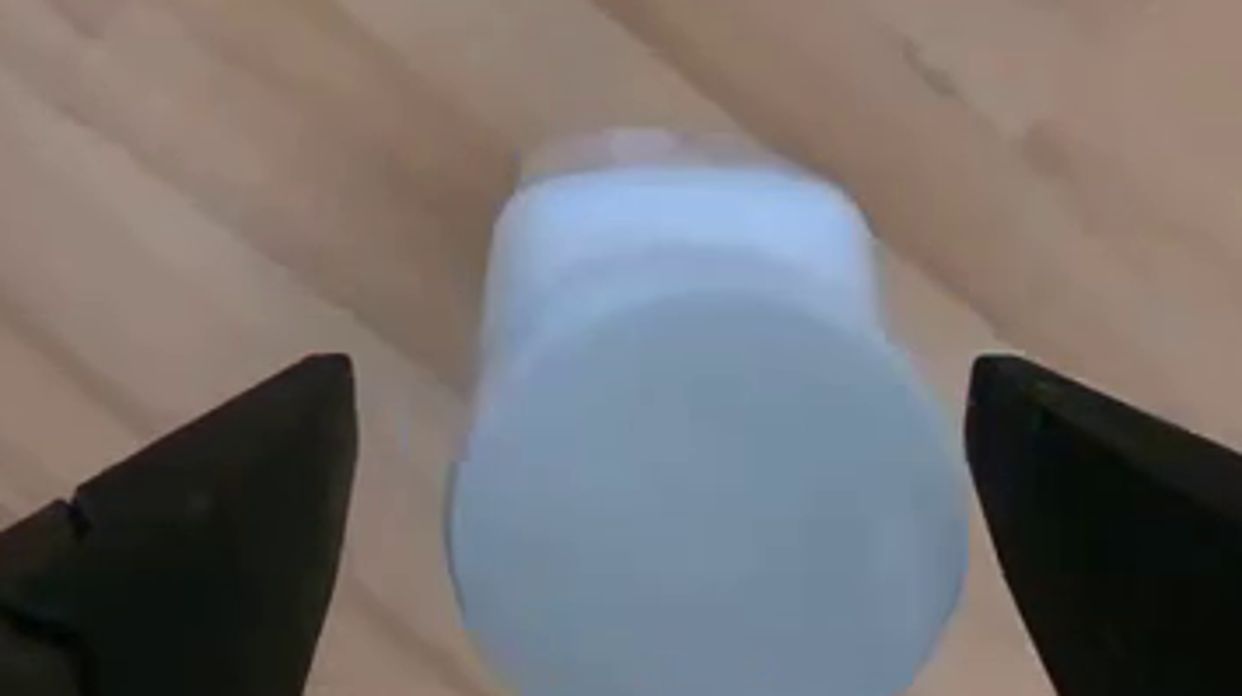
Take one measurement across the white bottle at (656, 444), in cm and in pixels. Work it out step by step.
Physical size ≈ 3.9 cm
Opposite edges: (471, 413), (968, 497)
Apparent size = √((968 - 471)² + (497 - 413)²) = 504 px
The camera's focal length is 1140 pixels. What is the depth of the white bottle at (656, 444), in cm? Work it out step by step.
Distance from the camera = focal length × physical size / apparent size = 1140 × 3.9 / 504 = 8.8 cm
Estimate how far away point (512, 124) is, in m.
0.164
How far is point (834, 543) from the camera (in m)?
0.087
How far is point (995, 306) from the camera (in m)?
0.168
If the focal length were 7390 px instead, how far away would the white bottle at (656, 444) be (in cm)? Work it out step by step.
Distance from the camera = focal length × physical size / apparent size = 7390 × 3.9 / 504 = 57.2 cm
